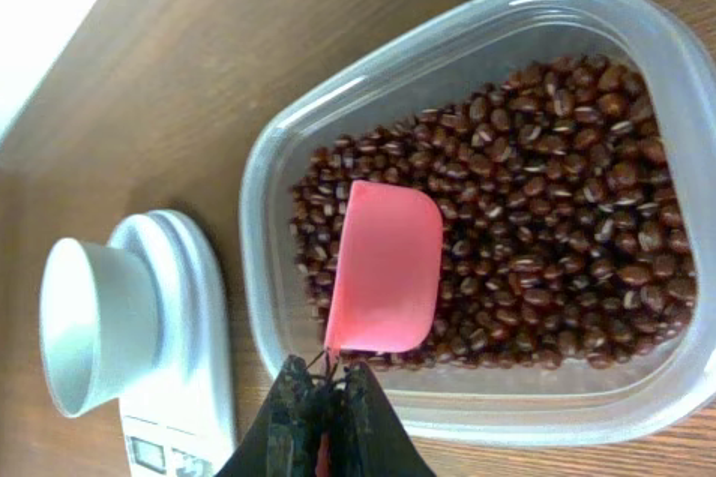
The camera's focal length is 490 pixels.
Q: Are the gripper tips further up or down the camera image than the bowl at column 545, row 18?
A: down
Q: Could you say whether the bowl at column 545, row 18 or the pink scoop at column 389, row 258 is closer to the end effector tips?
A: pink scoop
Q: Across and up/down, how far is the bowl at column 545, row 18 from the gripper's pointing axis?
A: 0.053 m to the right, 0.063 m up
